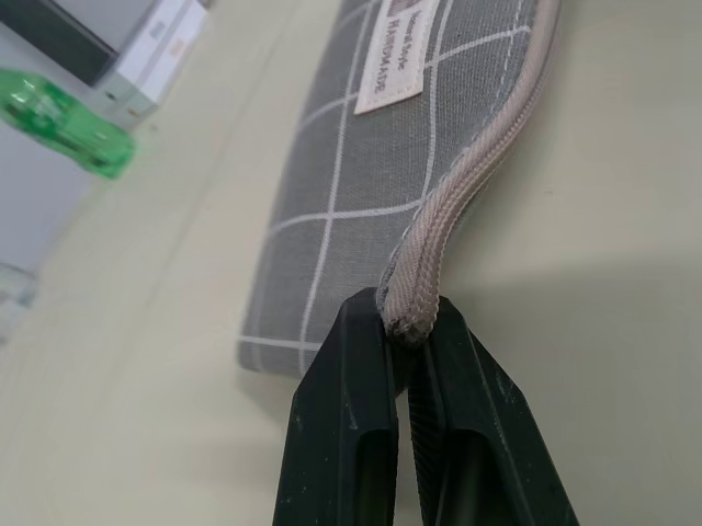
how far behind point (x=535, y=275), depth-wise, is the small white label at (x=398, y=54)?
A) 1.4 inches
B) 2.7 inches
A
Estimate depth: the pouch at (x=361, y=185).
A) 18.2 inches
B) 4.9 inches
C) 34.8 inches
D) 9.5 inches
B
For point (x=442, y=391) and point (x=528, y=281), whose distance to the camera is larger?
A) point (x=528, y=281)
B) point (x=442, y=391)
A
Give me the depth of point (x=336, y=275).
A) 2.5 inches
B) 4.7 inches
B
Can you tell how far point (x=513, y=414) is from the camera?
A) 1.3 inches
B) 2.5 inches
B
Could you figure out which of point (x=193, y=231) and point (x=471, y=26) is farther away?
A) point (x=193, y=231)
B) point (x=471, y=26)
A
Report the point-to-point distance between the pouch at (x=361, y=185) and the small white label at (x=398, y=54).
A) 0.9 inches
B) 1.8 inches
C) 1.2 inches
B
